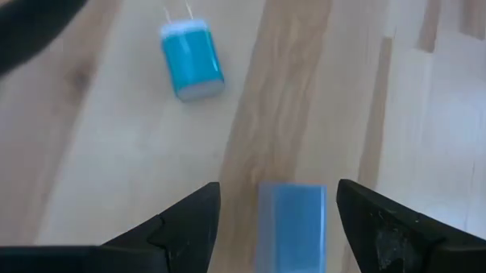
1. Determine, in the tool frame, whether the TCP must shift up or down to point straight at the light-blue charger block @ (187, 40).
Up.
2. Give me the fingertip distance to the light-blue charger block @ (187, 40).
3.7 inches.
